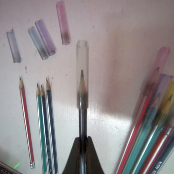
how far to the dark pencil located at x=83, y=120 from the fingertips 26 mm
